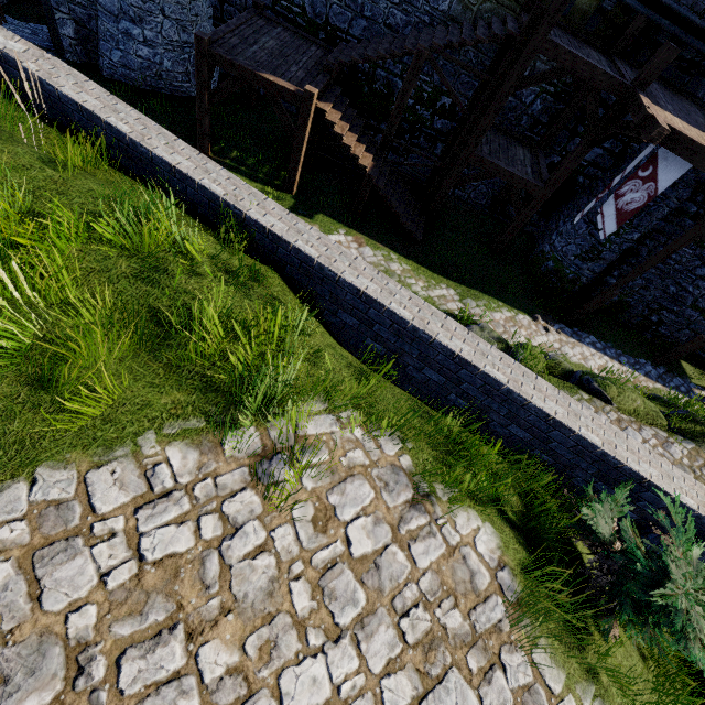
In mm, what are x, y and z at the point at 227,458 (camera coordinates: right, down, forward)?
(-1067, 907, 3008)

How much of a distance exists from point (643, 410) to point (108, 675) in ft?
38.6

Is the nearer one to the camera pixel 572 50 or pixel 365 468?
pixel 365 468

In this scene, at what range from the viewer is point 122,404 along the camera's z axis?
2.96m

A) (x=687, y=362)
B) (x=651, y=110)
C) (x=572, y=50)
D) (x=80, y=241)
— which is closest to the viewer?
(x=80, y=241)

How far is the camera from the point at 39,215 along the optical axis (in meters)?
3.64

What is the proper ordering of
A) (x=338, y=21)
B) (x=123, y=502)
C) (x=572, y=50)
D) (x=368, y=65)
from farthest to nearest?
1. (x=368, y=65)
2. (x=338, y=21)
3. (x=572, y=50)
4. (x=123, y=502)

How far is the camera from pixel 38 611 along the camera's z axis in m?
2.20

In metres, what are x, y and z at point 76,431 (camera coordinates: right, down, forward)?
(-2.16, 0.62, 2.76)

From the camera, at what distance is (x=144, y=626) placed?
2.32m

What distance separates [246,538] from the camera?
276 cm

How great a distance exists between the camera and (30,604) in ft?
7.25

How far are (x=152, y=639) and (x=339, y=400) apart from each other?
240 cm

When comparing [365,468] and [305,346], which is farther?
[305,346]

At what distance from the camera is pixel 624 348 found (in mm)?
13828

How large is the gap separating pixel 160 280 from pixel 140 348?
0.83 metres

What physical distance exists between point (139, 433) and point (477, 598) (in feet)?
10.6

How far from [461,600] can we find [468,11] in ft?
52.1

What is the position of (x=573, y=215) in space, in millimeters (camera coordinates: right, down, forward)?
(8924, -5541, 14242)

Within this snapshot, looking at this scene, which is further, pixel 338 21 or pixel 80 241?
pixel 338 21

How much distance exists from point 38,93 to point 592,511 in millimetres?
9024

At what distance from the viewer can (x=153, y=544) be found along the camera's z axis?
256 cm

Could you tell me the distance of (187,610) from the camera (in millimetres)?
2432
